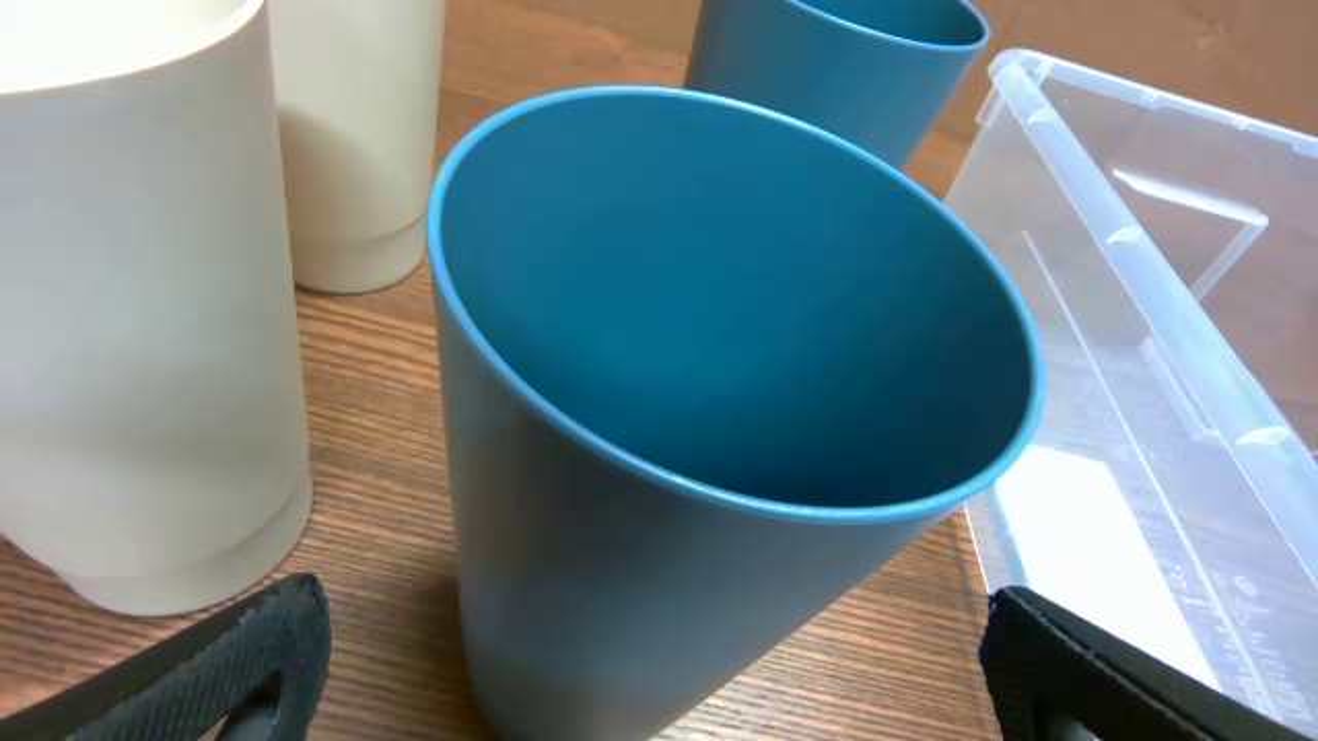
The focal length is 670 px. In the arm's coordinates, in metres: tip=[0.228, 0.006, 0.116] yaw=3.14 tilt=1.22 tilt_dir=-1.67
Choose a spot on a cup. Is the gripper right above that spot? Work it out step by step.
Cup: at (701, 392)
Going straight down, the gripper lands at: (654, 609)
Error right in the image ≈ 0.019 m
Error up in the image ≈ 0.070 m
Image right, in the arm's axes = (cos(yaw), sin(yaw)) = (cos(3.14), sin(3.14)) = (-1.000, 0.002)
Image up, in the arm's axes = (-sin(yaw), cos(yaw)) = (-0.002, -1.000)
Move = error right · image right + error up · image up = 0.019 · (-1.000, 0.002) + 0.070 · (-0.002, -1.000) = (-0.019, -0.070) m
Goal = tip + move = (0.228, 0.006) + (-0.019, -0.070) = (0.209, -0.064) m
Distance to move = √((-0.019)² + (-0.070)²) = 0.073 m
Lined up (within 0.02 m)? 0.073 ≥ 0.02, so no
